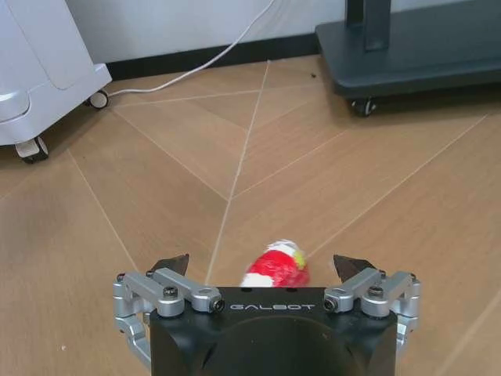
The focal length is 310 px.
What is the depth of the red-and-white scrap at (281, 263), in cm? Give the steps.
Physical span ≈ 4.7 cm
Edge pixels: (251, 263), (306, 263)
Apparent span = 306 - 251 = 55 px
Depth = focal length × physical span / apparent span = 310 × 4.7 / 55 = 26.5 cm
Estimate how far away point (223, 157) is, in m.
0.508
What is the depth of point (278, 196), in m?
0.407
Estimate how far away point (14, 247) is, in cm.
40.9
